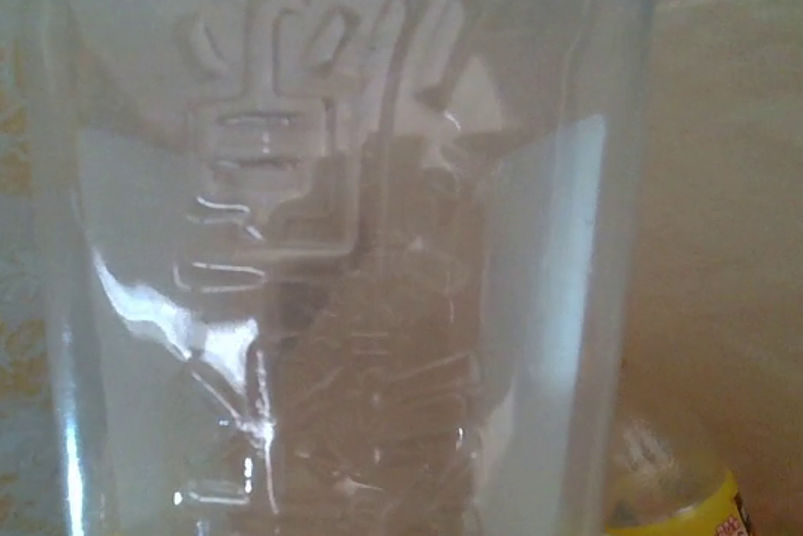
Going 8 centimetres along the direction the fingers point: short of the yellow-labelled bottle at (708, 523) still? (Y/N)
Y.

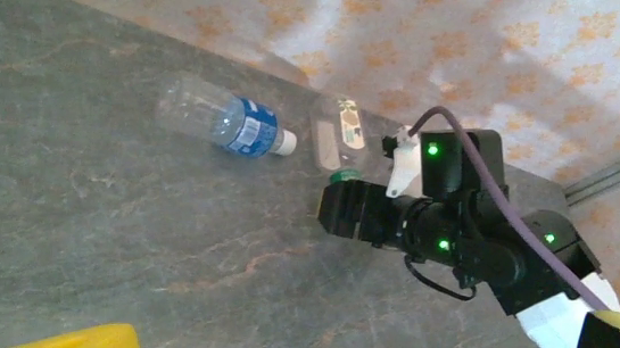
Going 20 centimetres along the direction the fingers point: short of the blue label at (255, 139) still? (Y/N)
Y.

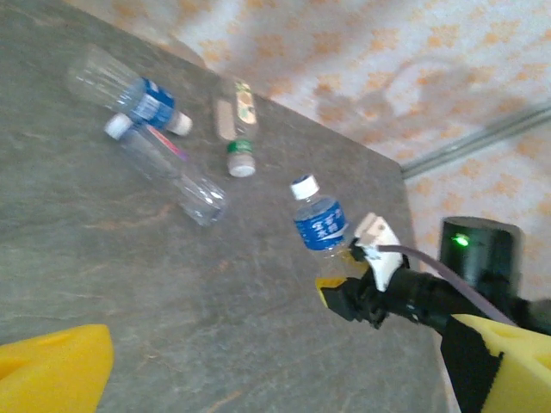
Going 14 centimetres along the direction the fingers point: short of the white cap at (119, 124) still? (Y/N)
Y.

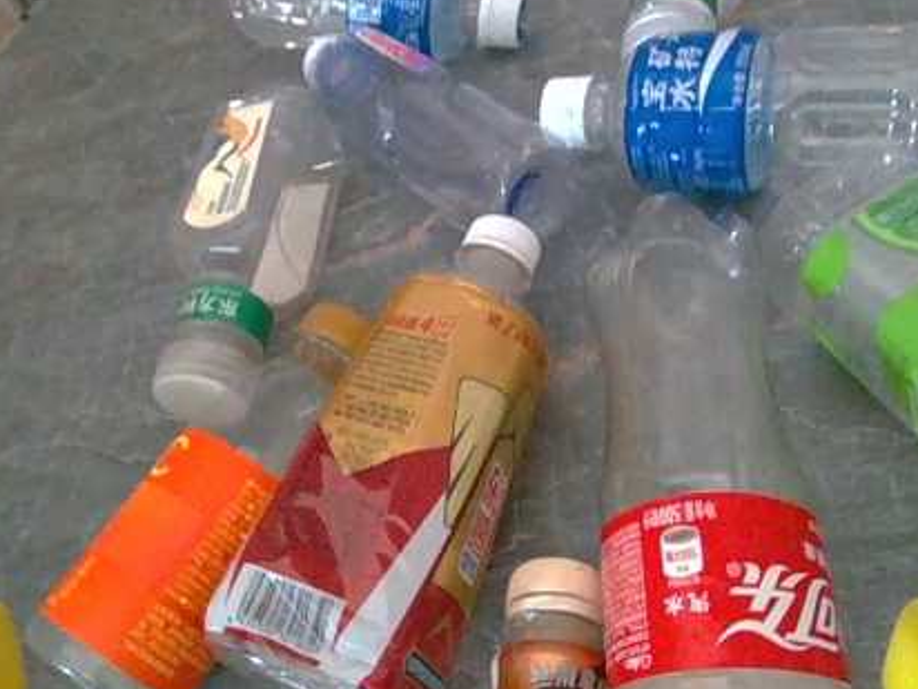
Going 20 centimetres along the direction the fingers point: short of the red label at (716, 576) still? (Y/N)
N.

